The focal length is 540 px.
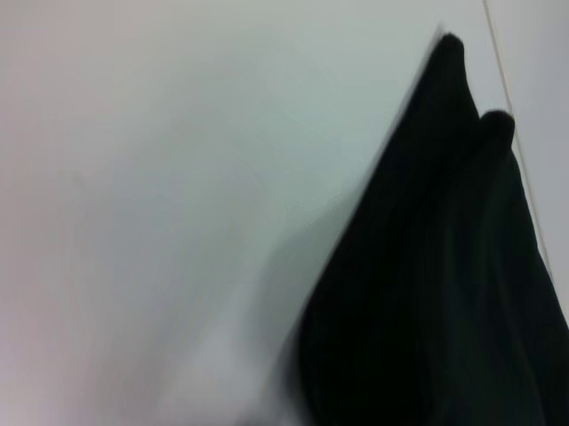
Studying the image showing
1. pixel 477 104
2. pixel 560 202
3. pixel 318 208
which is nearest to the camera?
pixel 318 208

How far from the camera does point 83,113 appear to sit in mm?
127

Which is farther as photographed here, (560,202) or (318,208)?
(560,202)

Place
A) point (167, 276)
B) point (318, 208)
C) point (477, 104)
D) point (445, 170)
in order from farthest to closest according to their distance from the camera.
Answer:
point (477, 104) → point (445, 170) → point (318, 208) → point (167, 276)

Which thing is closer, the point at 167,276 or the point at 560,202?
the point at 167,276

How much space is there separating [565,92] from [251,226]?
38.6 centimetres

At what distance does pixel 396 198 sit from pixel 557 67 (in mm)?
284

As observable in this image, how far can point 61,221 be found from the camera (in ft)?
0.41

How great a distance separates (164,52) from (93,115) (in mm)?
28

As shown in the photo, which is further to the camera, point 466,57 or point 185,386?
point 466,57

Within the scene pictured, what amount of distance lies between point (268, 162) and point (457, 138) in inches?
4.91

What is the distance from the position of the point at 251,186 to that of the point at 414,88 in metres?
0.12

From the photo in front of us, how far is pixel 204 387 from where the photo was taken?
0.16 m

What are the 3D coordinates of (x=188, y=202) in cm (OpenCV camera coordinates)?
(-2.5, -0.4, 15.2)

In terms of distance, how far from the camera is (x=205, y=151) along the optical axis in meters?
0.16

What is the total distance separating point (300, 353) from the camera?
197 mm

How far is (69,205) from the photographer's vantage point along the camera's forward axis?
12.5cm

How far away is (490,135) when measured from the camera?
0.905 ft

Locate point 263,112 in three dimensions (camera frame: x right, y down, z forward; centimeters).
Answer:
(-0.5, -3.3, 17.4)

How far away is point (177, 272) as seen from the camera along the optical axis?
15.0 cm

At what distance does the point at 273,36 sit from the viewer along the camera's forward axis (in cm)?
17.6

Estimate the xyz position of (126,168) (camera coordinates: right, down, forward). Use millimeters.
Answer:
(-38, -12, 136)
